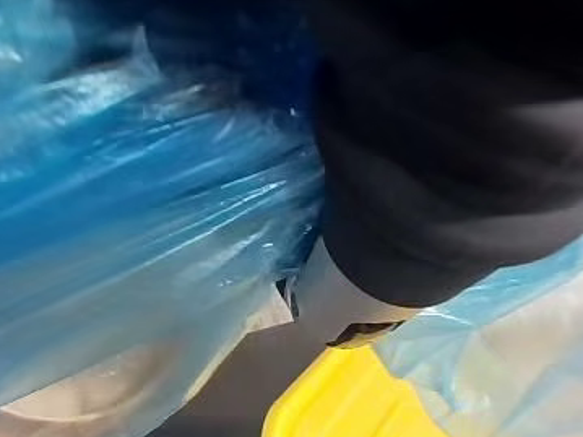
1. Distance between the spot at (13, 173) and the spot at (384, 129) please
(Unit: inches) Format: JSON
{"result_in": 2.5}
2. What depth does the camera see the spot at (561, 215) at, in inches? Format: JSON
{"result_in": 2.7}
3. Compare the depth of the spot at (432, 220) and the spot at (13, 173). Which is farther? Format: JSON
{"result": "spot at (13, 173)"}
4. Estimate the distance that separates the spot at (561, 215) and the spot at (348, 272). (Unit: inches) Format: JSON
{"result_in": 1.4}
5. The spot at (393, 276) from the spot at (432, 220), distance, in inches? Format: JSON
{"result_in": 0.7}
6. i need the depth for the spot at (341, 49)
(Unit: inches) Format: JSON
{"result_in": 2.7}
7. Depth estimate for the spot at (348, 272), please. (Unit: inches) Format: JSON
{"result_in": 3.4}
